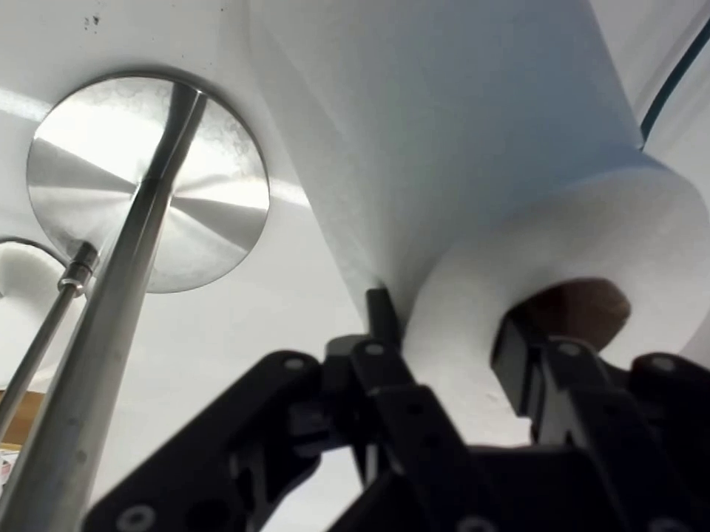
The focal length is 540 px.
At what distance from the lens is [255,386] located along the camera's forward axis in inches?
4.34

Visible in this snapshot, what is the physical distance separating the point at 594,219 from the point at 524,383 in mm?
44

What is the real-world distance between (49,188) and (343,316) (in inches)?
10.07

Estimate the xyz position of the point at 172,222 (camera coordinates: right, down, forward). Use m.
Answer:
(-0.138, -0.033, 0.407)

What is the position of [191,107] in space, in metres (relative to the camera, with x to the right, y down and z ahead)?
(-0.113, -0.110, 0.374)

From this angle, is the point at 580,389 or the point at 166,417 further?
the point at 166,417

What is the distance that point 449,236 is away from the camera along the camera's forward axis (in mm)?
127

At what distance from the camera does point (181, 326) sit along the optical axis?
1.523 ft

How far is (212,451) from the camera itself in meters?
0.09

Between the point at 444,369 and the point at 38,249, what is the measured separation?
36.6cm

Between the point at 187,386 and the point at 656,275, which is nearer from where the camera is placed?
the point at 656,275

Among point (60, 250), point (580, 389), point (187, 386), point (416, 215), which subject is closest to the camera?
point (580, 389)

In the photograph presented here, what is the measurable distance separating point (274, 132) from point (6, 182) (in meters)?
0.19

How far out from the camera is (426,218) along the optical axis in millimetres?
133

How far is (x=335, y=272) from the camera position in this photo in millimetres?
469

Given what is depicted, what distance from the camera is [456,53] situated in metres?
0.14

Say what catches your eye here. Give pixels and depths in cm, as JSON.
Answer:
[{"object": "core", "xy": [580, 314], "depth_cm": 14.7}]

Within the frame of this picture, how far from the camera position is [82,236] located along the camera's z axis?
394mm
